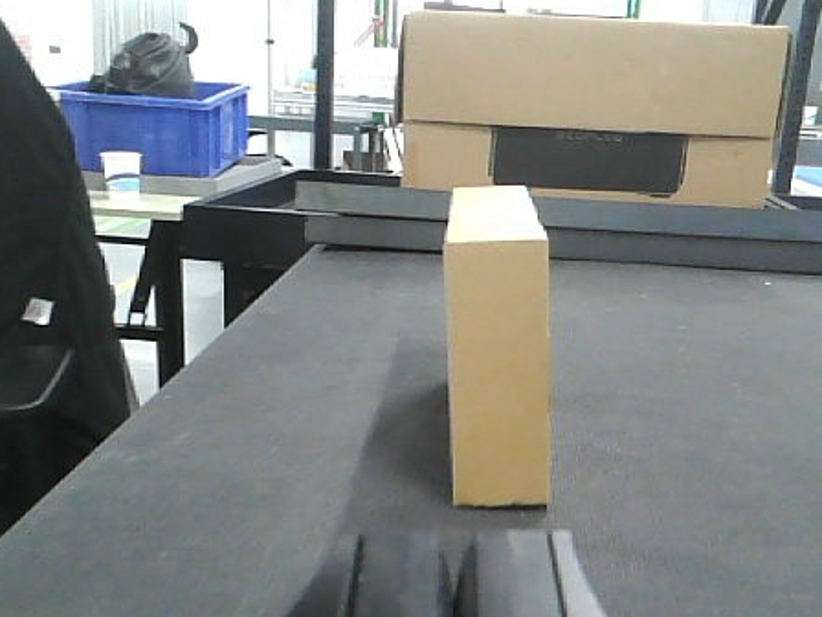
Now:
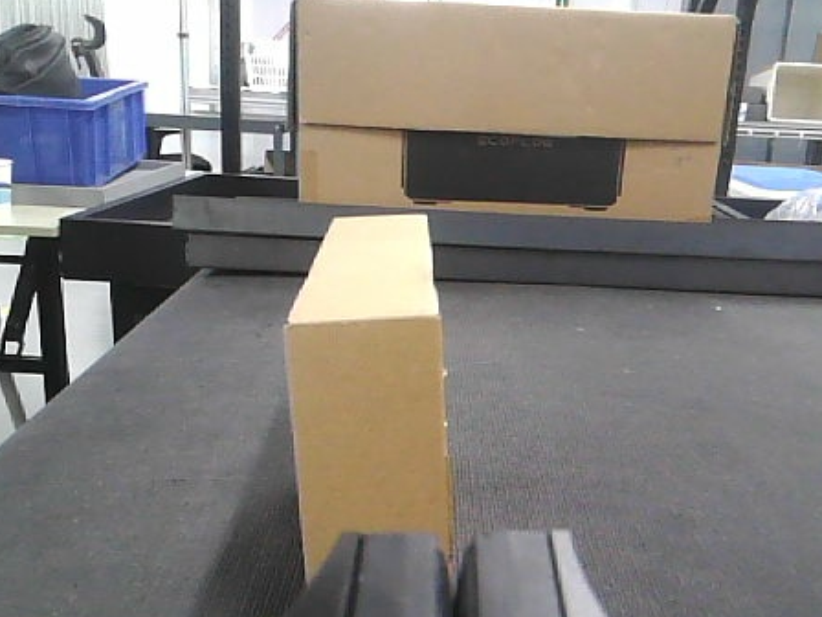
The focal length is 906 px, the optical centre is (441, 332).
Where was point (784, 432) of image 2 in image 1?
[811, 372]
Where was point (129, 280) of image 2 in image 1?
[240, 260]
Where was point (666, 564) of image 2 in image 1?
[705, 449]
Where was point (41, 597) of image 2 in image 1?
[252, 448]
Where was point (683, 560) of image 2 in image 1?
[718, 448]
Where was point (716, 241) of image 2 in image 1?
[767, 225]
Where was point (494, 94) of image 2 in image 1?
[572, 95]
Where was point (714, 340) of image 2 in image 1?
[761, 307]
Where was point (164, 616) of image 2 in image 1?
[340, 461]
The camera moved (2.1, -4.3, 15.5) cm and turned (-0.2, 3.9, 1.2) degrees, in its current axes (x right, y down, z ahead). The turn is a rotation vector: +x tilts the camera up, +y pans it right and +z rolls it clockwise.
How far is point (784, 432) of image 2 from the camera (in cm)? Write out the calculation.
In image 1: (811, 372)
Lens distortion: small
Corrected for the turn = (811, 372) rotated by (0.2, -3.9, -1.2) degrees = (742, 361)
Shift in y = 361 - 432 = -71 px
Pixels from centre = 361 - 332 = 29 px
Depth = (focal length * move down - pixels from centre * move ahead) / shift = (906 * (-4.3) - 29 * 15.5) / (-71) = (-3895.8 - 449.5) / (-71) = -4345.3 / (-71) = 61.2 cm
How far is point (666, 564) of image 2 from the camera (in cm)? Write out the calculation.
In image 1: (705, 449)
Lens distortion: small
Corrected for the turn = (705, 449) rotated by (0.2, -3.9, -1.2) degrees = (642, 439)
Shift in y = 439 - 564 = -125 px
Pixels from centre = 439 - 332 = 107 px
Depth = (focal length * move down - pixels from centre * move ahead) / shift = (906 * (-4.3) - 107 * 15.5) / (-125) = (-3895.8 - 1658.5) / (-125) = -5554.3 / (-125) = 44.4 cm
